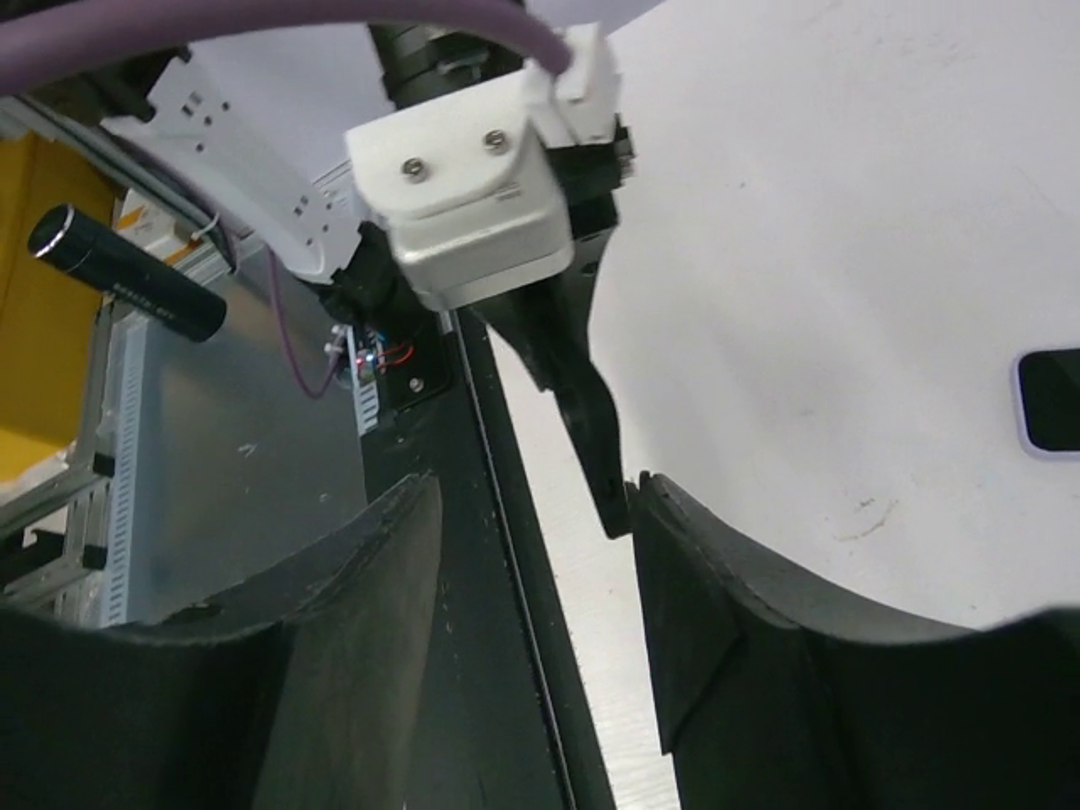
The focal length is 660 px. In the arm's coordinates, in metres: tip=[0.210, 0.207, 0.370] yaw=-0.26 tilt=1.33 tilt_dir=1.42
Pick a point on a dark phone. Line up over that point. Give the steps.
Dark phone: pixel (1048, 375)
Going straight down, the gripper lands at: (762, 631)
Offset right in the picture ~ 0.201 m
Offset up in the picture ~ 0.149 m
Picture right, in the arm's axes = (cos(yaw), sin(yaw)) = (cos(-0.26), sin(-0.26)) = (0.966, -0.257)
Picture up, in the arm's axes = (-sin(yaw), cos(yaw)) = (0.257, 0.966)
Move = offset right * picture right + offset up * picture up = 0.201 * (0.966, -0.257) + 0.149 * (0.257, 0.966) = (0.232, 0.092) m
Goal = tip + move = (0.210, 0.207) + (0.232, 0.092) = (0.442, 0.299) m
Distance to move = sqrt(0.232**2 + 0.092**2) = 0.250 m
Lined up before the move (within 0.02 m)? 0.250 >= 0.02, so no
